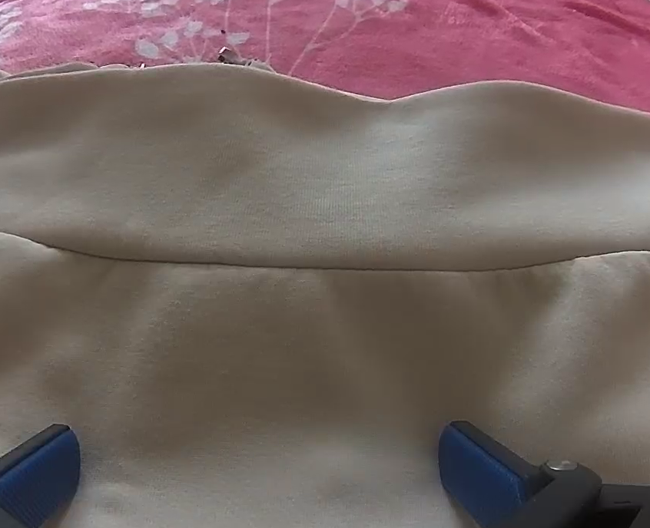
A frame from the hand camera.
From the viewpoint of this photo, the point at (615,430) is 14 cm away.
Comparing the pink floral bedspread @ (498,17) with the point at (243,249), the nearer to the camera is the point at (243,249).
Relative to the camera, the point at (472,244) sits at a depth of 18 cm.
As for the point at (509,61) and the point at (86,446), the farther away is the point at (509,61).
